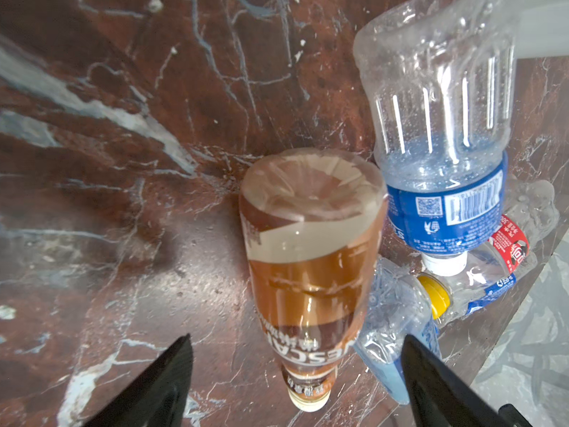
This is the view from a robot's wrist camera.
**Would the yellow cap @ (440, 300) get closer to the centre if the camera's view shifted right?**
yes

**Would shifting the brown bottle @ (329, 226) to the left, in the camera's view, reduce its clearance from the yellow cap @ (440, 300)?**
no

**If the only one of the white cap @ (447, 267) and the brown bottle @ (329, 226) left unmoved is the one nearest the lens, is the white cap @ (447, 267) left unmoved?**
no

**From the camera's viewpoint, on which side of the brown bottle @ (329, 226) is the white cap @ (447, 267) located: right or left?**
right

